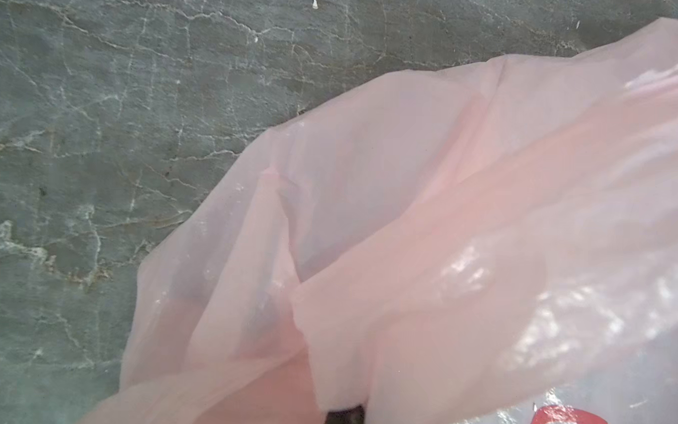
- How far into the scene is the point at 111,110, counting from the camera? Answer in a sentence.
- From the lens, the point at 111,110 is about 0.138 m away.
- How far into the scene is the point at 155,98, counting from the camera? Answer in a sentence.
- From the lens, the point at 155,98 is about 0.141 m away.
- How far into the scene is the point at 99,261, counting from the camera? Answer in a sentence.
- From the lens, the point at 99,261 is about 0.134 m away.
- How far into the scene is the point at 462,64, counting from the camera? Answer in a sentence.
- From the lens, the point at 462,64 is about 0.162 m away.
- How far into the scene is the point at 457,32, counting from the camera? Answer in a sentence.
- From the lens, the point at 457,32 is about 0.163 m away.
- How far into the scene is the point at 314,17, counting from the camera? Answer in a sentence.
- From the lens, the point at 314,17 is about 0.153 m away.
